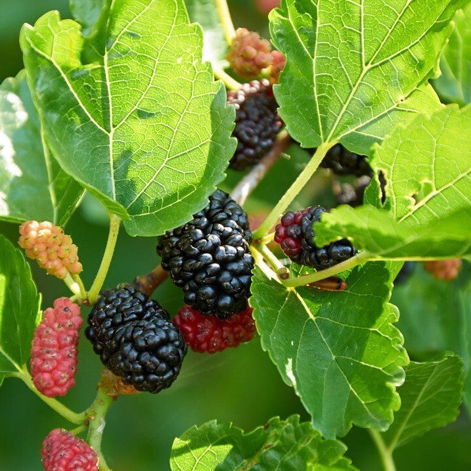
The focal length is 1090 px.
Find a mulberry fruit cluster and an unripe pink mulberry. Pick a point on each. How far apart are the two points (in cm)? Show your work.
Mulberry fruit cluster: pixel (211, 257), depth ≈ 20.9 cm
Unripe pink mulberry: pixel (56, 349), depth ≈ 21.3 cm
Offset across the image ≈ 3.5 cm
Depth offset = 21.3 - 20.9 = 0.4 cm
Straight-line distance = sqrt(offset across the image^2 + depth offset^2) = sqrt(3.5^2 + 0.4^2) = 3.5 cm
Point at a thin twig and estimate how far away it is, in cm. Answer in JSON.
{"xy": [261, 169], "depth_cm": 25.2}
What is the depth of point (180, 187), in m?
0.212
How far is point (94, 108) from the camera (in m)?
0.208
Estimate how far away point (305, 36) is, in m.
0.212
